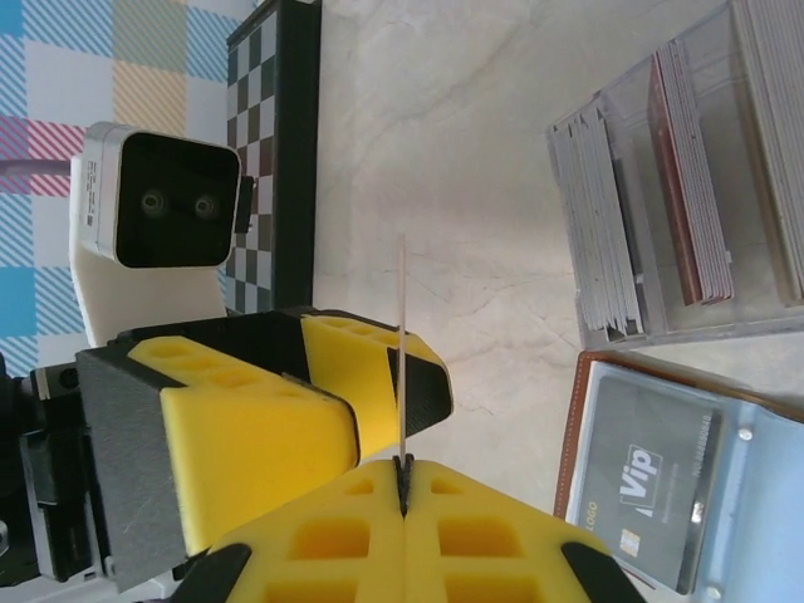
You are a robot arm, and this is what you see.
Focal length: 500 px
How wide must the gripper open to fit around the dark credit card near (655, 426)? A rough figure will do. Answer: 0.06 m
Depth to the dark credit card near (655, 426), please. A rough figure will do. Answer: 0.22 m
